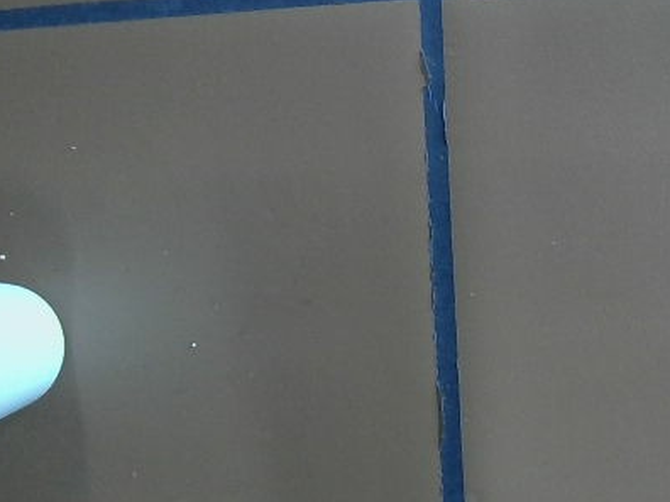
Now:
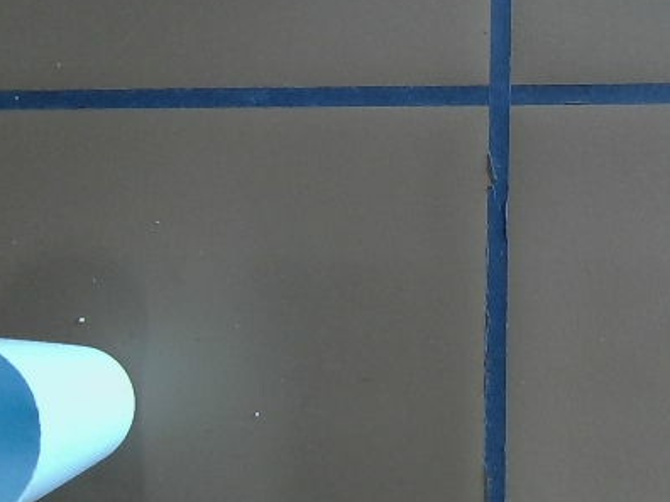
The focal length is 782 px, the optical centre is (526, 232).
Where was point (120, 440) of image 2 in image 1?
[51, 381]
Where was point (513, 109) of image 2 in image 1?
[445, 0]
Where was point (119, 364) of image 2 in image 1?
[44, 300]
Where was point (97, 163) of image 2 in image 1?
[4, 89]
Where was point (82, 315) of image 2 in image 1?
[1, 251]
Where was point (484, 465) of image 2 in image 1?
[437, 384]
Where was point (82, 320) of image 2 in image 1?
[2, 257]
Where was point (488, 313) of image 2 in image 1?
[431, 223]
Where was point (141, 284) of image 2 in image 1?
[61, 215]
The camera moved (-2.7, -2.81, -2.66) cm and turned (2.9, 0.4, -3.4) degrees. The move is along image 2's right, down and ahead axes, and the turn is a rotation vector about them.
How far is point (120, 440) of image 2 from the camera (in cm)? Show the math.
Match in image 1: (51, 381)
Lens distortion: small
With the camera's turn undone = (51, 381) rotated by (-2.9, -0.4, 3.4) degrees = (29, 394)
Disparity in x = 29 - 120 = -91 px
Pixels from centre = 29 - 526 = -497 px
Depth = (focal length · move right - pixels from centre · move ahead) / disparity = (782 · (-2.7) - (-497) · (-2.66)) / (-91) = (-2111.4 - 1322.02) / (-91) = -3433.42 / (-91) = 37.7 cm
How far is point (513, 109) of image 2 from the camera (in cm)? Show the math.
Match in image 1: (445, 0)
Lens distortion: small
With the camera's turn undone = (445, 0) rotated by (-2.9, -0.4, 3.4) degrees = (453, 38)
Disparity in y = 38 - 109 = -71 px
Pixels from centre = 38 - 232 = -194 px
Depth = (focal length · move down - pixels from centre · move ahead) / disparity = (782 · (-2.81) - (-194) · (-2.66)) / (-71) = (-2197.42 - 516.04) / (-71) = -2713.46 / (-71) = 38.2 cm
